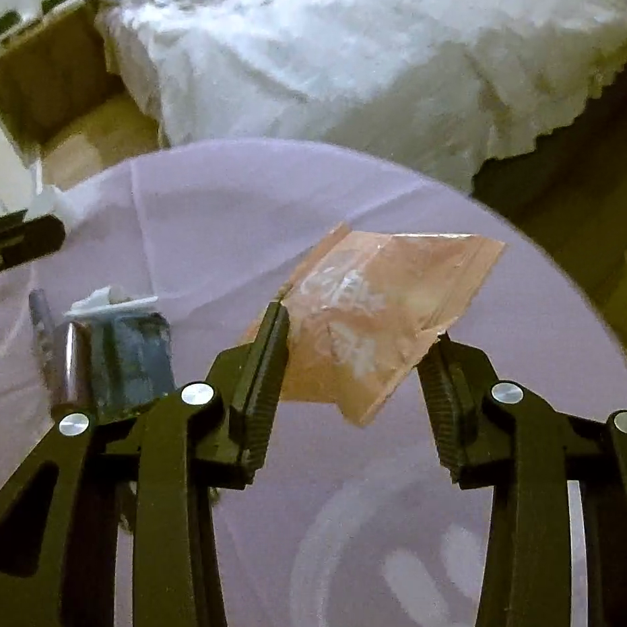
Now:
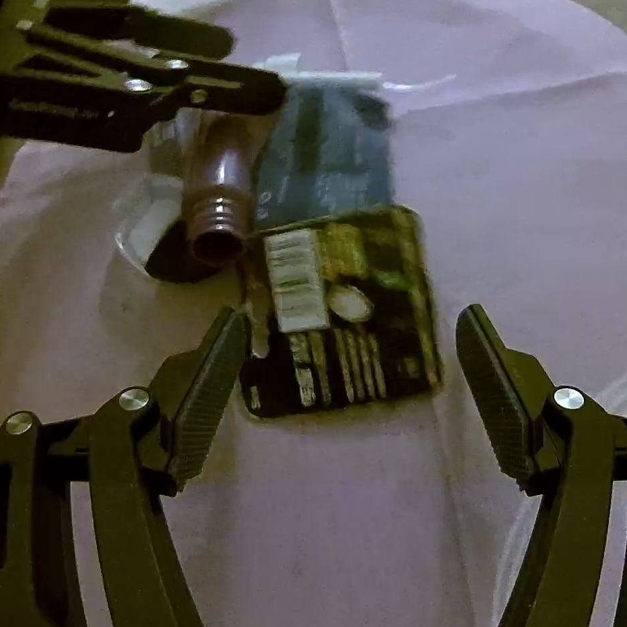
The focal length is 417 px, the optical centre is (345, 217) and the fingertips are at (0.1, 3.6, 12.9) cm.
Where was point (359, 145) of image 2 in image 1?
[141, 358]
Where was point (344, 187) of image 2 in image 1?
[140, 389]
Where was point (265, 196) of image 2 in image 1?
[100, 403]
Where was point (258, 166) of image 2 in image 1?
[90, 383]
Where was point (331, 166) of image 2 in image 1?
[129, 376]
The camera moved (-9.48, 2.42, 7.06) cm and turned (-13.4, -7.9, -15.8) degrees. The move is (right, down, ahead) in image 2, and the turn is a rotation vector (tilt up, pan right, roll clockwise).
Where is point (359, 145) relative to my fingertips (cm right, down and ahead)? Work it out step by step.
Match in image 1: (141, 358)
Lens distortion: too large to triangulate
Depth ≈ 15.7 cm
Right of the camera = (x - centre x) * depth / focal length = (359 - 345) * 15.7 / 417 = 0.5 cm
Down from the camera = (y - centre y) * depth / focal length = (145 - 217) * 15.7 / 417 = -2.7 cm
From the fingertips = (right, down, depth) - fingertips = (0.5, -2.7, 15.7) - (0.1, 3.6, 12.9) = (0.4, -6.3, 2.8) cm
Would the fingertips close on that exact spot? no
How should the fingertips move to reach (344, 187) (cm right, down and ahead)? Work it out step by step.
Match in image 1: (140, 389)
Lens distortion: too large to triangulate
Depth ≈ 14.6 cm
Right of the camera = (x - centre x) * depth / focal length = (344 - 345) * 14.6 / 417 = 0.0 cm
Down from the camera = (y - centre y) * depth / focal length = (187 - 217) * 14.6 / 417 = -1.1 cm
From the fingertips = (right, down, depth) - fingertips = (0.0, -1.1, 14.6) - (0.1, 3.6, 12.9) = (-0.1, -4.7, 1.7) cm
Would the fingertips close on that exact spot? no
